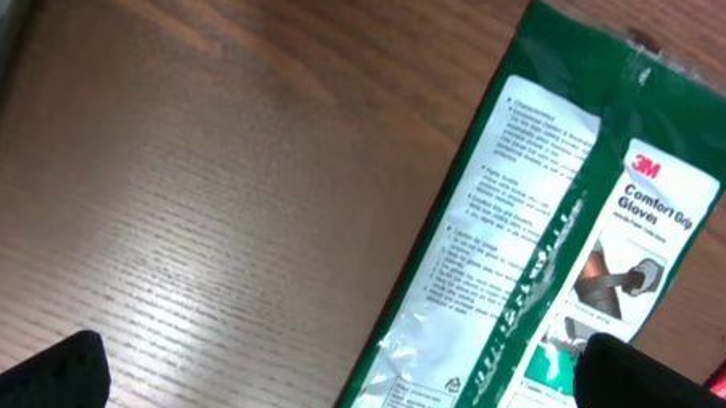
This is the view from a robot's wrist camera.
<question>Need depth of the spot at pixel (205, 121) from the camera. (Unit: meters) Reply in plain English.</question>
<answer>Roughly 0.241 m from the viewpoint.</answer>
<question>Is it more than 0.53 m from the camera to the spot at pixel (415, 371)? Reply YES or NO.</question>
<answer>NO</answer>
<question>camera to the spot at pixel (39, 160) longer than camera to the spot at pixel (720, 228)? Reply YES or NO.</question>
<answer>NO</answer>
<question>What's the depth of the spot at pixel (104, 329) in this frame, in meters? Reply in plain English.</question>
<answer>0.253 m from the camera.</answer>
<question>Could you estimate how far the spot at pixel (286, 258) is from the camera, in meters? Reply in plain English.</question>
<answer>I'd estimate 0.260 m.</answer>
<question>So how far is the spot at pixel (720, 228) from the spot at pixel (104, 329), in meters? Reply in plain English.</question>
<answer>Straight line: 0.328 m.</answer>
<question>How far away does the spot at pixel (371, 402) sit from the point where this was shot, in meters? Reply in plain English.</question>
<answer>Estimated at 0.269 m.</answer>
